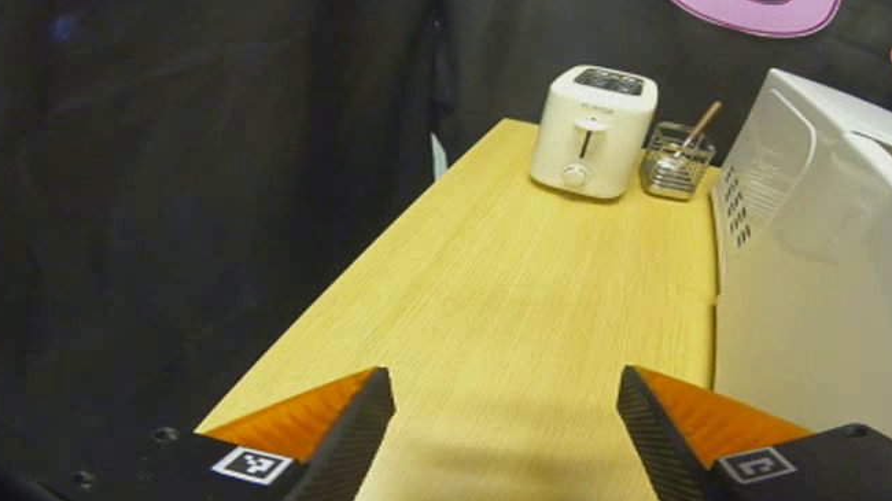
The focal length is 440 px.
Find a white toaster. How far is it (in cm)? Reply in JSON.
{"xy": [597, 115], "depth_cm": 45.7}
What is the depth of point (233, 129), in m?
0.389
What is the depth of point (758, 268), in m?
0.326
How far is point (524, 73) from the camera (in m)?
0.679
